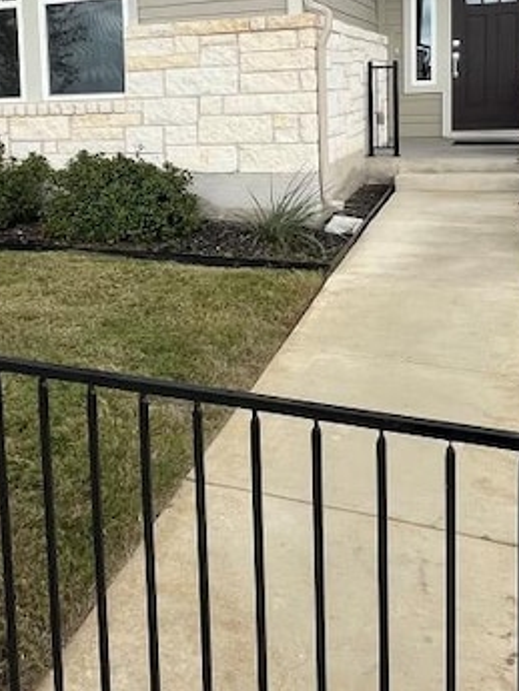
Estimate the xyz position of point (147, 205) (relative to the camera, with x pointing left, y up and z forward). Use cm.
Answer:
(101, 127, 740)

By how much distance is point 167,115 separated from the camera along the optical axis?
308 inches

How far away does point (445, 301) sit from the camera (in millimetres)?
5768

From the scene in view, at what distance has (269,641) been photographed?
2.72 m

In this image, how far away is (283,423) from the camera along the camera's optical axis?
4222 millimetres

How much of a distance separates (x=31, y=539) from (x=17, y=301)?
9.64 ft

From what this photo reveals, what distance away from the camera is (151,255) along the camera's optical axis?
23.1 ft

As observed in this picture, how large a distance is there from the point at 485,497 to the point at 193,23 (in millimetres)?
5490

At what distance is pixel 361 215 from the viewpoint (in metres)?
7.86

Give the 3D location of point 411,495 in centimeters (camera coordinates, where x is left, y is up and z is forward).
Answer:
(-57, -55, 356)

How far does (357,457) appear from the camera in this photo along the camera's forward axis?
380 cm

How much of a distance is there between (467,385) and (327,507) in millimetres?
1353

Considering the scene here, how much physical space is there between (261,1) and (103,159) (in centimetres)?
210

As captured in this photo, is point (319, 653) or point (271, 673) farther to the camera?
point (271, 673)

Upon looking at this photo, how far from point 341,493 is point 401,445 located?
527 mm

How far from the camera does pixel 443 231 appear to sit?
751 centimetres

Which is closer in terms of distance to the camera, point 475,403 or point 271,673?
point 271,673

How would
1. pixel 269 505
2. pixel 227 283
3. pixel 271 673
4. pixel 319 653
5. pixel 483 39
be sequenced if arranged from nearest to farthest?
pixel 319 653 → pixel 271 673 → pixel 269 505 → pixel 227 283 → pixel 483 39

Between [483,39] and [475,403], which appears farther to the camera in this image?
[483,39]

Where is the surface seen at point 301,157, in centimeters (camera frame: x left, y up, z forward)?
(-38, 173, 756)

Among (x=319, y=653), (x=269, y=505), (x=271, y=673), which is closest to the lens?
(x=319, y=653)

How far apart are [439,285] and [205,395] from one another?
4.44 meters

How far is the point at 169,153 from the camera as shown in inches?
311
